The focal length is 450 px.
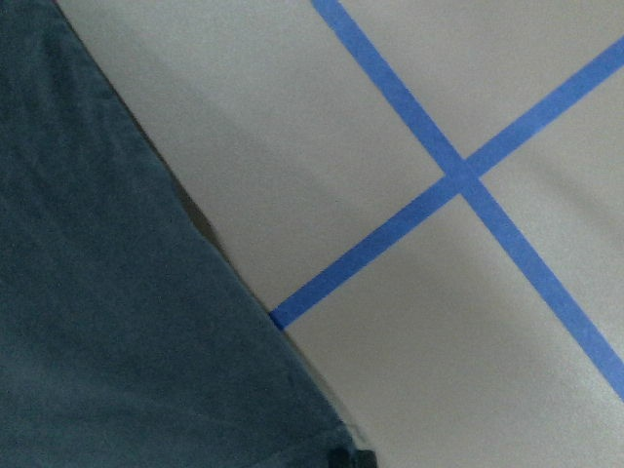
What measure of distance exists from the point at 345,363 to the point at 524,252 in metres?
0.093

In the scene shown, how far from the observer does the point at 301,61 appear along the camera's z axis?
20.3cm

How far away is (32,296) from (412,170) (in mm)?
185

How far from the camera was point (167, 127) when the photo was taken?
0.683ft

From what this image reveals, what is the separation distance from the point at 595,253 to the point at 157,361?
0.199m

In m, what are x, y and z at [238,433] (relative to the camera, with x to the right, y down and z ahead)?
(-0.033, 0.088, 0.198)

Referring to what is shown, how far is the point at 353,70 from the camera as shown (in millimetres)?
201

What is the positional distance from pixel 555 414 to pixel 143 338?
18.6 cm

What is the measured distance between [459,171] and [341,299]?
77 millimetres

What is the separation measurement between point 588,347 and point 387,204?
0.351ft

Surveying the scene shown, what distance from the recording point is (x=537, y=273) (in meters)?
0.196

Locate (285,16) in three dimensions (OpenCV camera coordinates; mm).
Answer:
(-13, -97, 203)

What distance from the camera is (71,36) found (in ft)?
0.688

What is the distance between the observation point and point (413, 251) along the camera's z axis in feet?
0.657

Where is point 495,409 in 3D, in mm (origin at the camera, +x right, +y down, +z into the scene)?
(81, 78, 199)

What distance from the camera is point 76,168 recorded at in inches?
8.22

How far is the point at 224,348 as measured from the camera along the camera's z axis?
0.202 meters

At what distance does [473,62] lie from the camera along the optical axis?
0.197m
